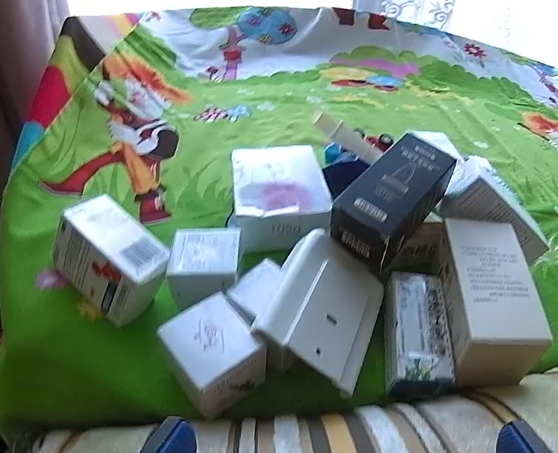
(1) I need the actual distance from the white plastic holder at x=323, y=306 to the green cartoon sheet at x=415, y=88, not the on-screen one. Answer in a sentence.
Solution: From the white plastic holder at x=323, y=306 to the green cartoon sheet at x=415, y=88 it is 45.2 centimeters.
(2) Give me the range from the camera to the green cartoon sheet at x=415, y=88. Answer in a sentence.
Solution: The distance between the lens and the green cartoon sheet at x=415, y=88 is 53.1 centimeters.
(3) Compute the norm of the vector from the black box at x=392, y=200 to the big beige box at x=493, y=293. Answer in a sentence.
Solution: Between the black box at x=392, y=200 and the big beige box at x=493, y=293, the distance is 7.7 centimeters.
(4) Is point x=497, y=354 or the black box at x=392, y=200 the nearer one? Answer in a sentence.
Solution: When point x=497, y=354 and the black box at x=392, y=200 are compared by distance to the camera, the closer is point x=497, y=354.
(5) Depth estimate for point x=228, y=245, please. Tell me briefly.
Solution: The picture puts point x=228, y=245 at a depth of 22.1 centimeters.
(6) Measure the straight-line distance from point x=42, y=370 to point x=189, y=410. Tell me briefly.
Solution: Straight-line distance, point x=42, y=370 to point x=189, y=410: 9.6 centimeters.
